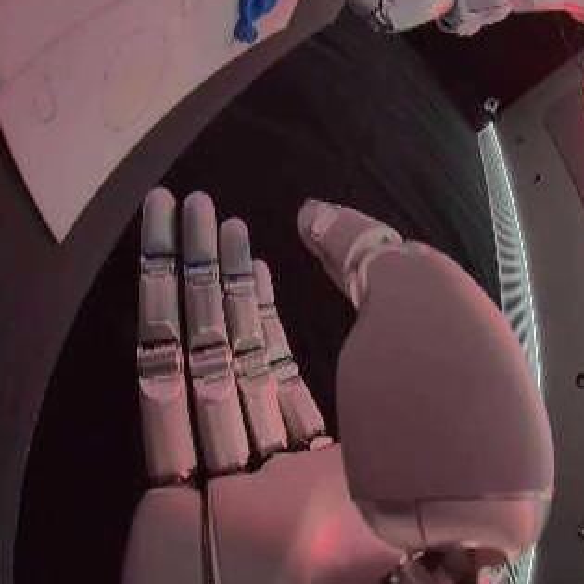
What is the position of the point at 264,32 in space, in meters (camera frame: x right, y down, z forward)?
(-0.050, -0.280, 0.275)

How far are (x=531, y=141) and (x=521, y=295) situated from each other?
4.176 ft

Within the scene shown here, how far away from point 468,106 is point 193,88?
3.048m

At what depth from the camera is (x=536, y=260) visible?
1242 millimetres

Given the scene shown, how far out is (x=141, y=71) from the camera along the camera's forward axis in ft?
0.455

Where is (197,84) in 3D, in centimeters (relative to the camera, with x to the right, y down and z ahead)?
(-10.4, -17.0, 22.1)

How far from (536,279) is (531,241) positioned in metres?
0.277

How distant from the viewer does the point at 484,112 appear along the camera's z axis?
6.392 ft

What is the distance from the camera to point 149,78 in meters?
0.151

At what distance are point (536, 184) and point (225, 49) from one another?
94.22 inches

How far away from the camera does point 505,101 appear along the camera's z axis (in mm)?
1734

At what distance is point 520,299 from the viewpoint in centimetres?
126.6

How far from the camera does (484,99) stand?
6.067 ft

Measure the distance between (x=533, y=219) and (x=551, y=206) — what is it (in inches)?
7.12

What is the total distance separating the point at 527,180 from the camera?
56.70 inches

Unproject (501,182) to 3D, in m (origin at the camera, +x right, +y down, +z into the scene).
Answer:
(1.905, -0.855, 1.709)

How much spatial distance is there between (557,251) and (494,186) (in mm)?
907

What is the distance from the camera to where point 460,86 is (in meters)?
1.898
